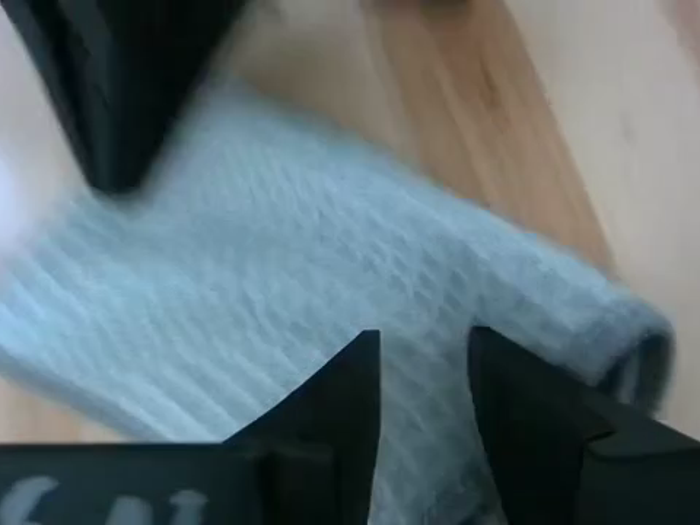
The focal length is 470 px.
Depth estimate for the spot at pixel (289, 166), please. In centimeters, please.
14.8 centimeters
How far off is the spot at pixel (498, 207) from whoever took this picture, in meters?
0.129 meters
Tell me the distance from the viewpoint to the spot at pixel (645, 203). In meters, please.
0.114 meters
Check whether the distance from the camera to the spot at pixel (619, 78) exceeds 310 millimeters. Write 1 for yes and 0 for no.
0
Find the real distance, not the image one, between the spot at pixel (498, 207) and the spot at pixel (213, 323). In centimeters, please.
9.0 centimeters
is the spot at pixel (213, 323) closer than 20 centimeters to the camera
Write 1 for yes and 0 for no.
1
